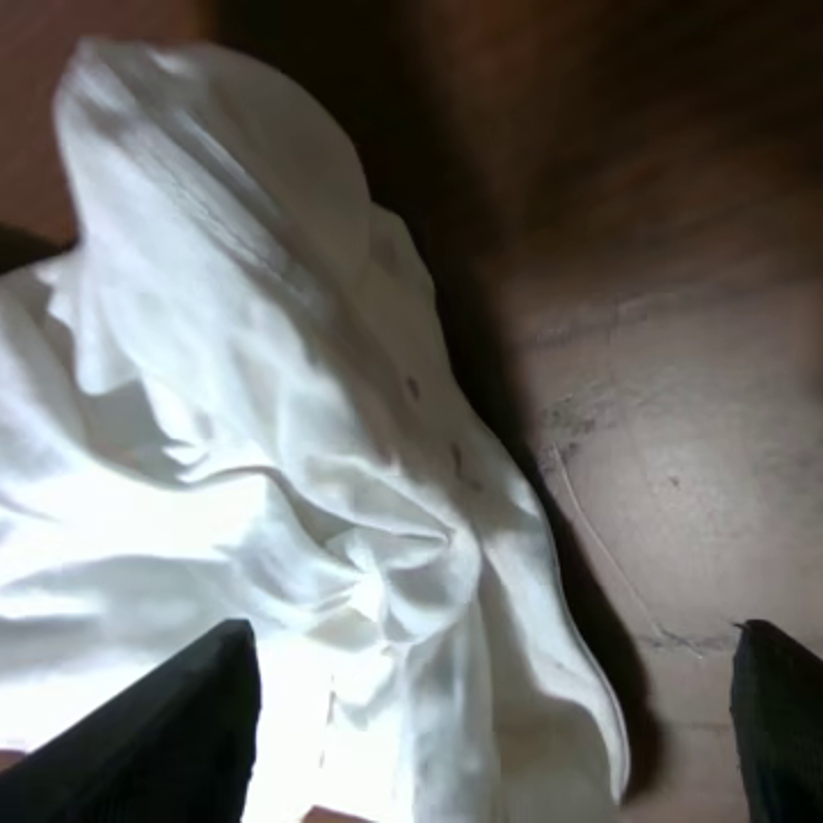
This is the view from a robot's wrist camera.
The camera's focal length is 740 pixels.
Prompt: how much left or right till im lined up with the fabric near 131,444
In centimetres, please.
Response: left 7.7

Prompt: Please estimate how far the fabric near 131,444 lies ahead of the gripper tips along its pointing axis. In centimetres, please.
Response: 6.7

